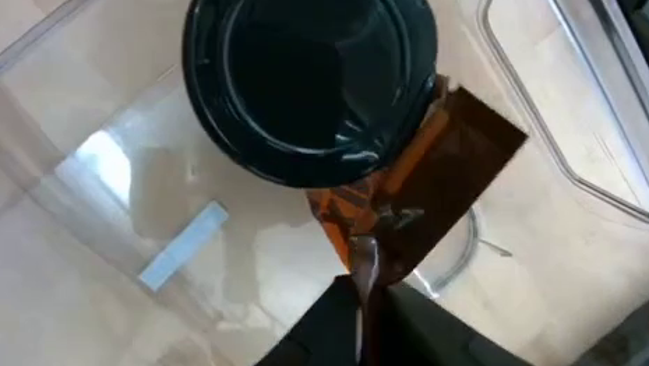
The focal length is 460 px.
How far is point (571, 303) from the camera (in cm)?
23.2
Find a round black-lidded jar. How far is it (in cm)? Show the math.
Position in the image: (311, 45)
Edges: (186, 81), (433, 81)
Size in pixels = 433 - 186 = 247 px
Real size ≈ 4.4 cm
Distance from the camera = focal length · real size / size in pixels = 460 · 4.4 / 247 = 8.2 cm
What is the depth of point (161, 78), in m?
0.17
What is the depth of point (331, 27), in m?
0.08
